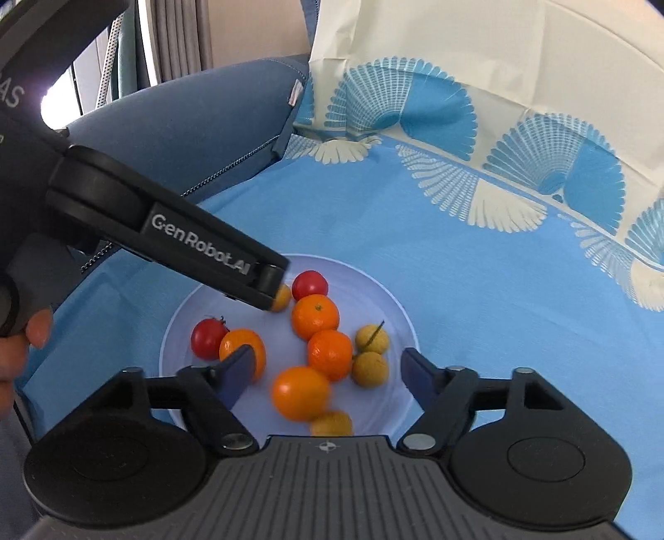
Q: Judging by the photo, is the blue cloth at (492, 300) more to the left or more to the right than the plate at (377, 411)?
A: right
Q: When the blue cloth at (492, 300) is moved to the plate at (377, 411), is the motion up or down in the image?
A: down
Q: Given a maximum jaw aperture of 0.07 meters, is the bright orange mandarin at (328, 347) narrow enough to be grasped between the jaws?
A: yep
